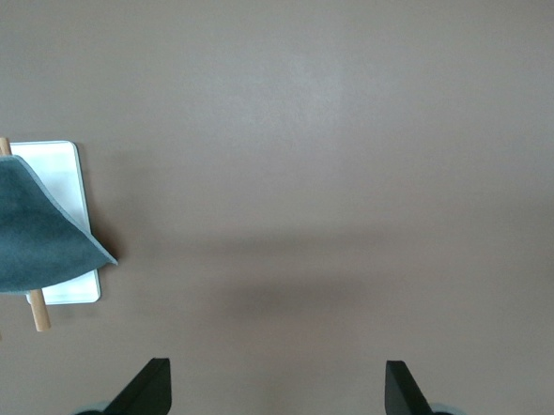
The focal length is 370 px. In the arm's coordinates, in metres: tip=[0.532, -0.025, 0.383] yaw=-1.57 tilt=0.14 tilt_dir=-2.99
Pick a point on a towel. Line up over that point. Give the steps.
Towel: at (47, 251)
Going straight down, the gripper lands at: (290, 213)
Offset right in the picture ≈ -0.300 m
Offset up in the picture ≈ -0.022 m
Picture right, in the arm's axes = (cos(yaw), sin(yaw)) = (cos(-1.57), sin(-1.57)) = (0.001, -1.000)
Picture up, in the arm's axes = (-sin(yaw), cos(yaw)) = (1.000, 0.001)
Move = offset right × picture right + offset up × picture up = -0.300 × (0.001, -1.000) + (-0.022) × (1.000, 0.001) = (-0.022, 0.300) m
Goal = tip + move = (0.532, -0.025) + (-0.022, 0.300) = (0.510, 0.275) m
Distance to move = √((-0.022)² + 0.300²) = 0.301 m
Lined up before moving (within 0.02 m)? 0.301 ≥ 0.02, so no
